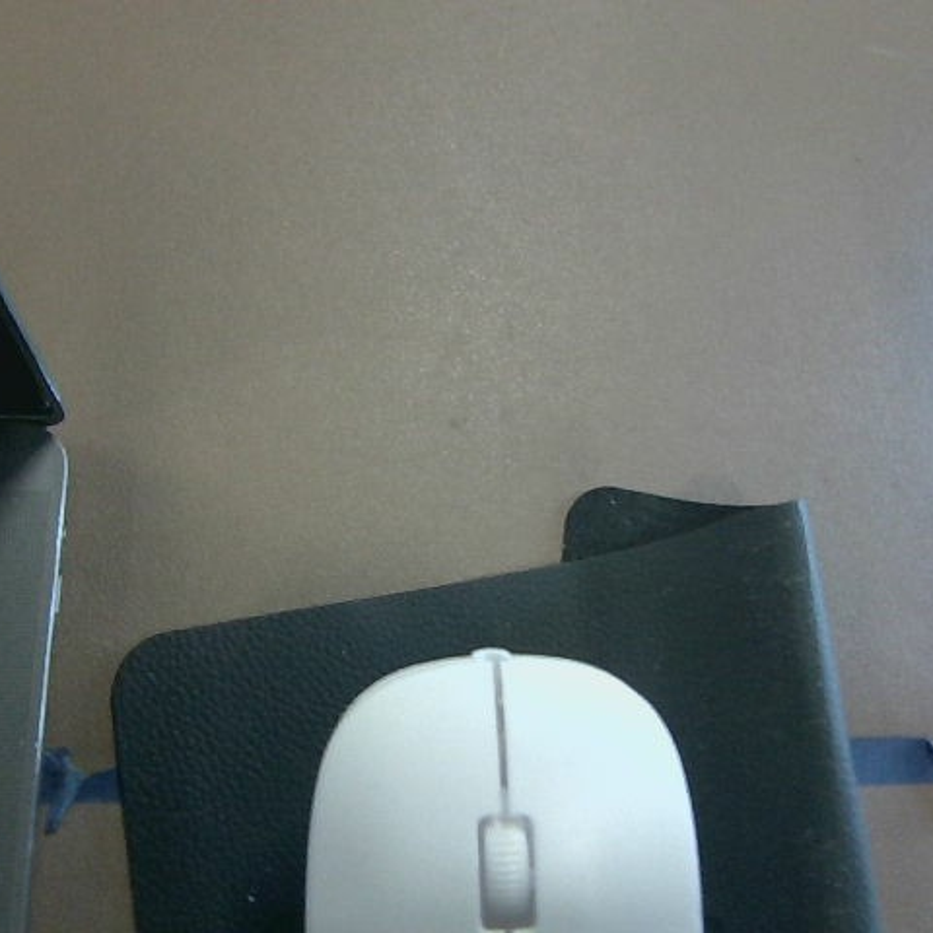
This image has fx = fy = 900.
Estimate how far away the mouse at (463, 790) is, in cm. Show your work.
Physical size ~ 5.8 cm
Edges: (315, 790), (687, 790)
Size in the image = 687 - 315 = 372 px
Depth = focal length * physical size / size in the image = 900 * 5.8 / 372 = 14.0 cm
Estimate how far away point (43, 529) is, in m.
0.174
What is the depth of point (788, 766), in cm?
17.6
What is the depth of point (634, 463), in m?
0.213
